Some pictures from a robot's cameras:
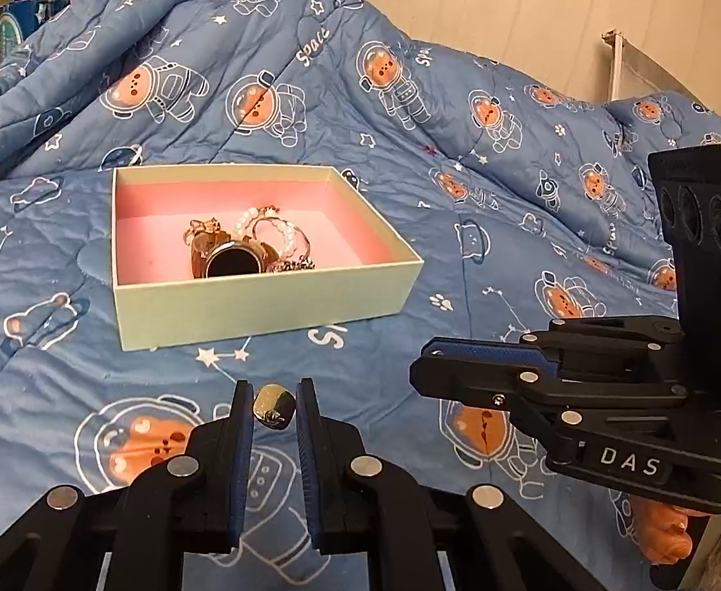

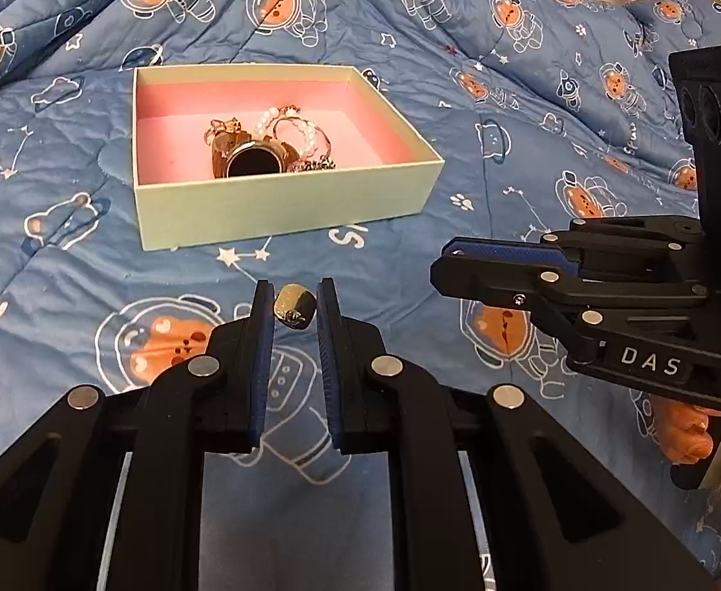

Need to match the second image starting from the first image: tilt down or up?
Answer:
down
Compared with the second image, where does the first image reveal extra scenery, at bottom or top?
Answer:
top
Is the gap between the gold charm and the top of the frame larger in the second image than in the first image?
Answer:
no
